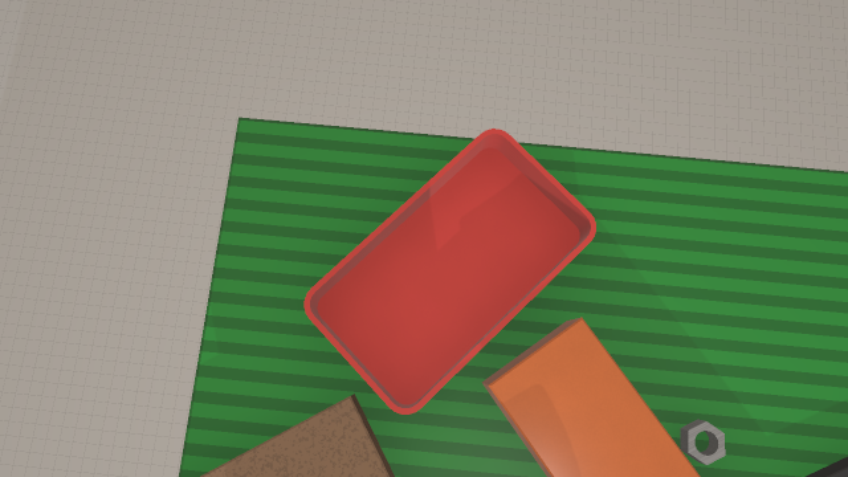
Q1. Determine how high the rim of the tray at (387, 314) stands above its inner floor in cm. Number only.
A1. 1.9

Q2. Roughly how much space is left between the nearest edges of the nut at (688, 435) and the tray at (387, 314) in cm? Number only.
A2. 8.8

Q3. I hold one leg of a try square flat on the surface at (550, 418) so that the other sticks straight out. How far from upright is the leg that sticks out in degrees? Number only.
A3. 0

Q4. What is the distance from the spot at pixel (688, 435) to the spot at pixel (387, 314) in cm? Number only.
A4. 14.3

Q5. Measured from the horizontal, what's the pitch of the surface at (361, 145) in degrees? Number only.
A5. 0

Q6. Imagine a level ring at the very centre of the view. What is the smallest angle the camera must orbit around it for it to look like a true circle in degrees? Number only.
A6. 11

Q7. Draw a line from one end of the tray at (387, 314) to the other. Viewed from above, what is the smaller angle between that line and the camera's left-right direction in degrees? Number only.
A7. 43

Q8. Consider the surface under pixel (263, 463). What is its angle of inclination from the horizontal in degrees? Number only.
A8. 0

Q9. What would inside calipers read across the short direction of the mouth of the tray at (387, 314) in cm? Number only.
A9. 6.5

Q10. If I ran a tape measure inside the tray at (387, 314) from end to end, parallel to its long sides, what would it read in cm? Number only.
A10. 11.8

